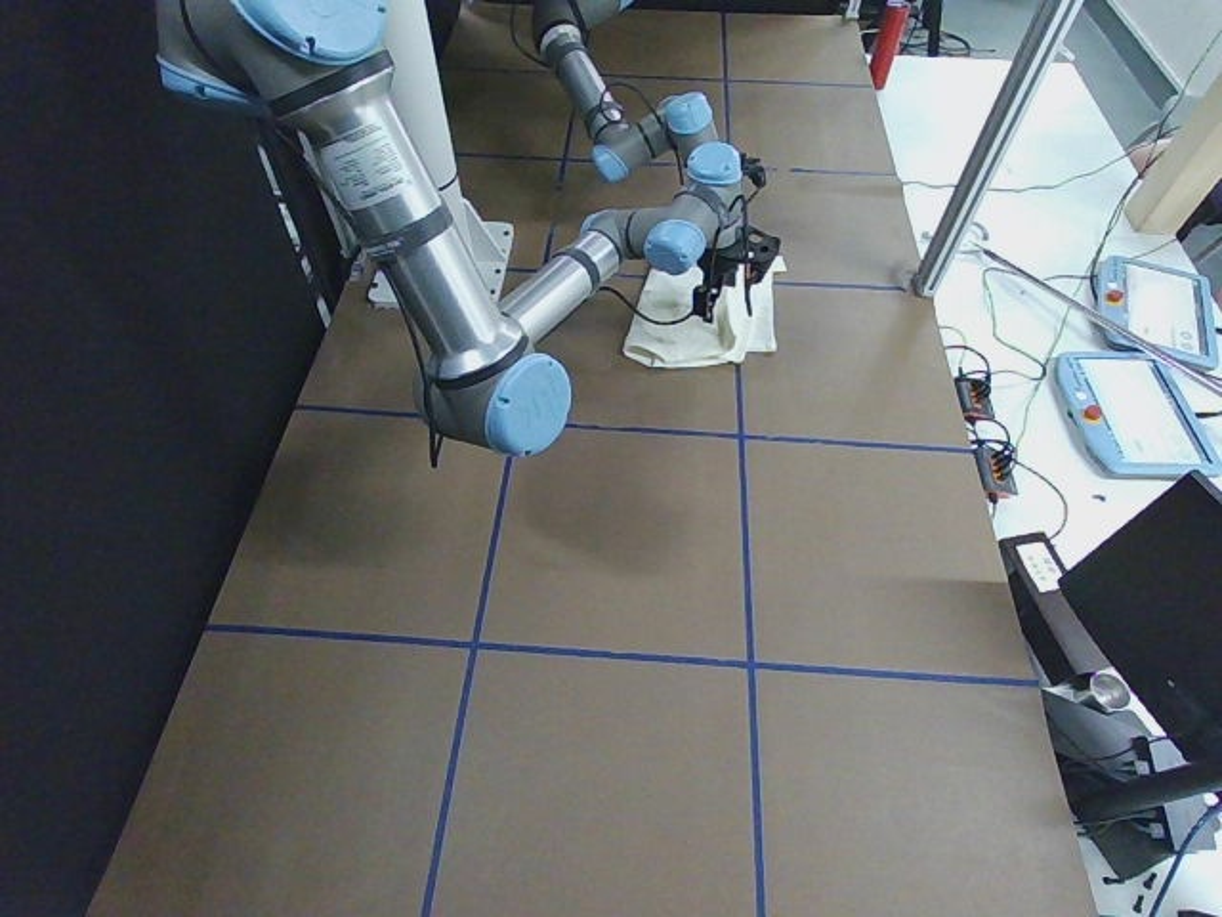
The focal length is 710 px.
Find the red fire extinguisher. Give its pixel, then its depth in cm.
(892, 27), 196.4 cm
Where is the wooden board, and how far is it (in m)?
(1184, 170), 1.594 m
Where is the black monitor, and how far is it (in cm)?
(1152, 593), 86.6 cm
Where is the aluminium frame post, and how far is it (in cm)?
(988, 144), 116.6 cm
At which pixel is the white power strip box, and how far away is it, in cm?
(1043, 568), 112.9 cm
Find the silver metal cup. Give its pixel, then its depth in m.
(1108, 688), 1.065 m
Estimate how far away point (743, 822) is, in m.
0.889
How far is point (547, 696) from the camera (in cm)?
98.0
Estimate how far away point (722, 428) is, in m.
1.249
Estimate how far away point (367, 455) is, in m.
1.206
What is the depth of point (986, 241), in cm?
166.6
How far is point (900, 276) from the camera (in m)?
1.463
